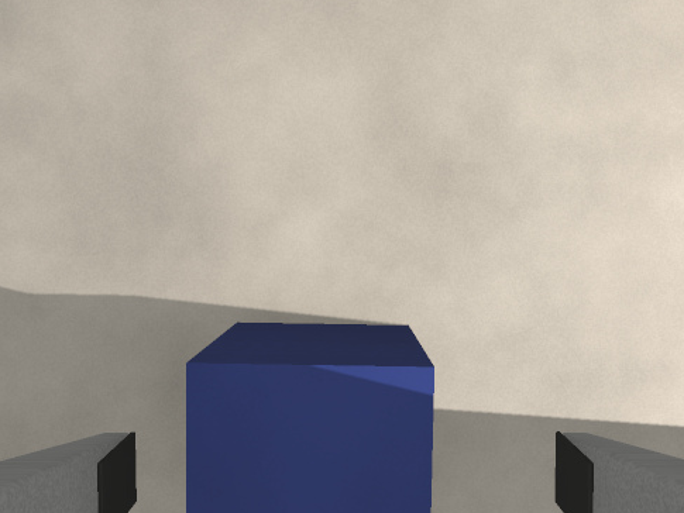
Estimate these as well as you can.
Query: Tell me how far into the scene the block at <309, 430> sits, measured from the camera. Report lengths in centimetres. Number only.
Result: 12.9
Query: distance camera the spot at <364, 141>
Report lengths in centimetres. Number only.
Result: 18.3
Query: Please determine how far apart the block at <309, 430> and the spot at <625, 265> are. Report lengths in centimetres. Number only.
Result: 12.1
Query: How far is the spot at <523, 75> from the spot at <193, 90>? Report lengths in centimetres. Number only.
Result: 10.8
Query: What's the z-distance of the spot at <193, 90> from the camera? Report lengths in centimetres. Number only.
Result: 18.3
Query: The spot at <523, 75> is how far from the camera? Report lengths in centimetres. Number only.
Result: 18.1
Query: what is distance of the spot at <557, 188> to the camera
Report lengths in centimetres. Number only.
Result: 18.2
